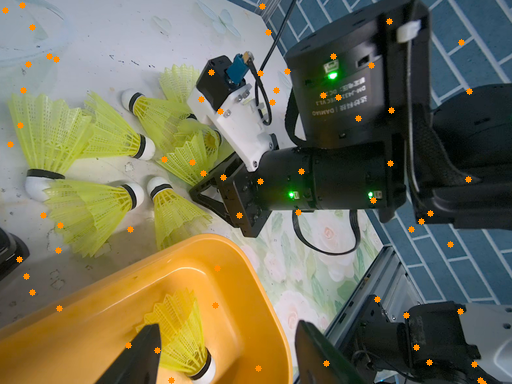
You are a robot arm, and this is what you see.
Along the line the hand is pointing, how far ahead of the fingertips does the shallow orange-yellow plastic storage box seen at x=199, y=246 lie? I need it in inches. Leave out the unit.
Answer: 4.4
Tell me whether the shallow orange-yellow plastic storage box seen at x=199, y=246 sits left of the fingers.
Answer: yes
